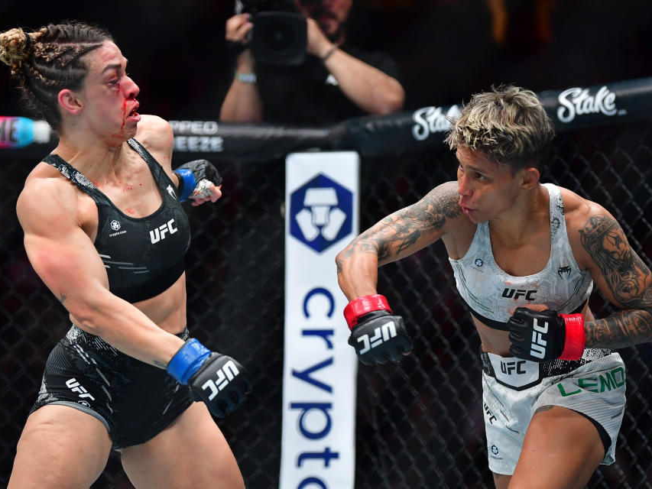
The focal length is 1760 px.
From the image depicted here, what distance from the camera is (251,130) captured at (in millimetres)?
5565

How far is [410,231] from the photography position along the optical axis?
153 inches

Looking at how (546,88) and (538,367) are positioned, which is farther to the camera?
(546,88)

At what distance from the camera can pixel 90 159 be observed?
3.84 m

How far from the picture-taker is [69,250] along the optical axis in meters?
3.52

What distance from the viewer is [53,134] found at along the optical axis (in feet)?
18.4

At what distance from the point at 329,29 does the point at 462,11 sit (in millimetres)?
501

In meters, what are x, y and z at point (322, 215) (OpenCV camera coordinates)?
(-0.01, -0.09, 5.45)

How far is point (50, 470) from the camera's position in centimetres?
360

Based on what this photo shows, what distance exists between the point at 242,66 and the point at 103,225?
2124 millimetres

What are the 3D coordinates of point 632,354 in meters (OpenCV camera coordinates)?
(0.96, 0.34, 5.50)

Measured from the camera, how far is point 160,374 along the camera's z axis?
4.07 meters

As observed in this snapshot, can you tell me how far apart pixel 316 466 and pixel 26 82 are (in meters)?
2.05

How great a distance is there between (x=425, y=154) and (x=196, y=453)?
2.13 meters

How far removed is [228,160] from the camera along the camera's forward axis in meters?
5.78

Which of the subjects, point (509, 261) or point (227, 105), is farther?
point (227, 105)

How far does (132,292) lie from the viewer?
3906mm

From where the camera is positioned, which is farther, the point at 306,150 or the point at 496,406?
the point at 306,150

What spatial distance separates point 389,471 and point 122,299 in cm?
218

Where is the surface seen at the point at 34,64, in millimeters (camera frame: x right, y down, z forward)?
(-619, -382, 3723)

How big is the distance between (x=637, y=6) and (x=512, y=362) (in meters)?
2.13
